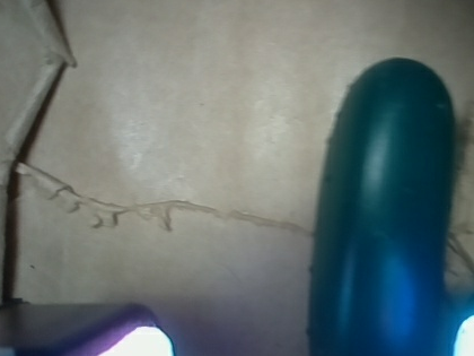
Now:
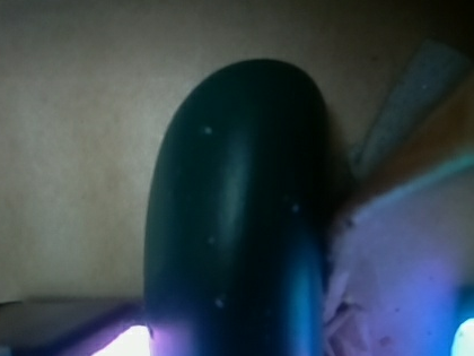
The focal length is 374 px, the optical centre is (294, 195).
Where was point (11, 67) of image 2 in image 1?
[254, 14]
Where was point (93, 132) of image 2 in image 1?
[310, 72]
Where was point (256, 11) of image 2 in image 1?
[448, 0]
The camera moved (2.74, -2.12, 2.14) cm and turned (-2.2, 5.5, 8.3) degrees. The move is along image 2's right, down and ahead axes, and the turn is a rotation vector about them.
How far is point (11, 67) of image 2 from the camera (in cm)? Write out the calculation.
In image 1: (254, 14)
Lens distortion: too large to triangulate
Depth ≈ 6.5 cm
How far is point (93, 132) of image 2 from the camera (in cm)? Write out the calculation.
In image 1: (310, 72)
Lens distortion: too large to triangulate
Depth ≈ 6.6 cm
